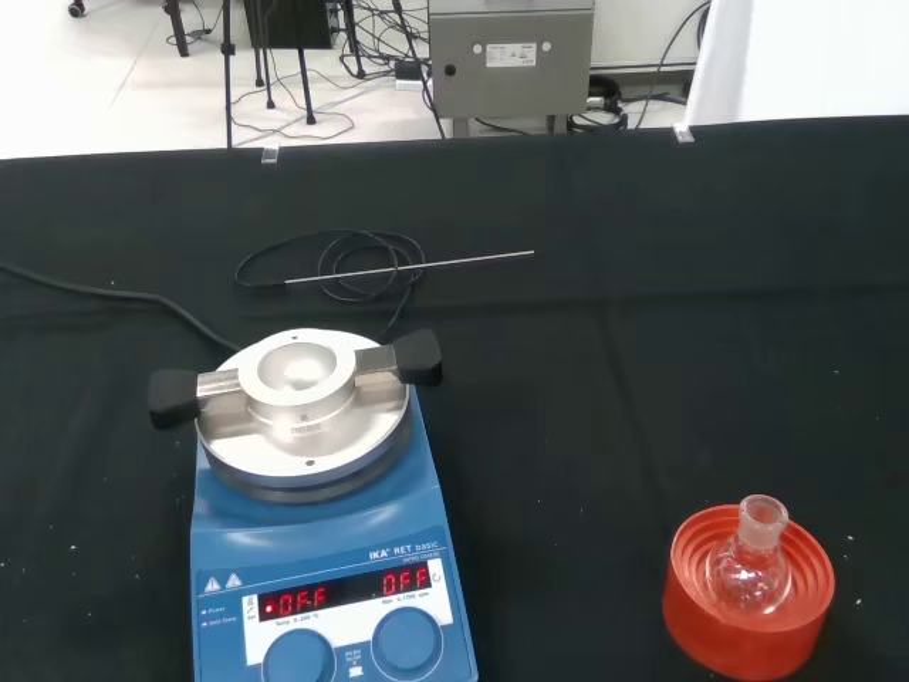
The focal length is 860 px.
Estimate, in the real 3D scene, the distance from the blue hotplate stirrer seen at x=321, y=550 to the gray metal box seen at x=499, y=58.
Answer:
about 83.2 inches
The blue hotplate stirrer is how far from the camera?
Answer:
about 21.0 inches
